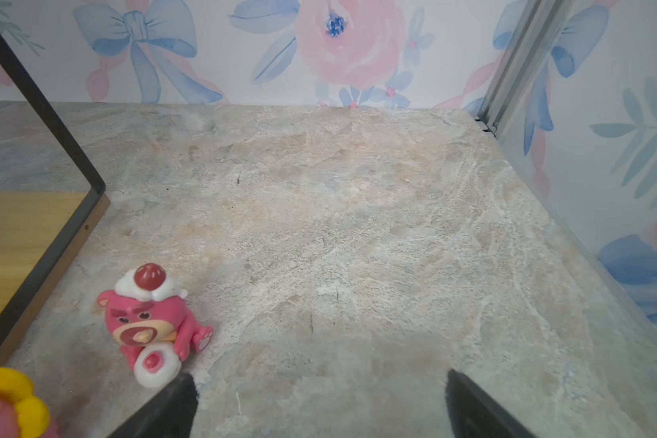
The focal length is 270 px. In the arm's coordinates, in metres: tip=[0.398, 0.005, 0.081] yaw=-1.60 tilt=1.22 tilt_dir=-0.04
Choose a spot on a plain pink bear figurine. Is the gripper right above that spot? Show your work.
Plain pink bear figurine: at (148, 314)
Going straight down, the gripper lands at: (313, 427)
Offset right in the picture ≈ -0.083 m
Offset up in the picture ≈ 0.037 m
Picture right, in the arm's axes = (cos(yaw), sin(yaw)) = (cos(-1.60), sin(-1.60)) = (-0.029, -1.000)
Picture up, in the arm's axes = (-sin(yaw), cos(yaw)) = (1.000, -0.029)
Move = offset right × picture right + offset up × picture up = -0.083 × (-0.029, -1.000) + 0.037 × (1.000, -0.029) = (0.039, 0.082) m
Target = tip + move = (0.398, 0.005) + (0.039, 0.082) = (0.437, 0.087) m
Length of the move = √(0.039² + 0.082²) = 0.091 m
Lined up (within 0.02 m)? 0.091 ≥ 0.02, so no
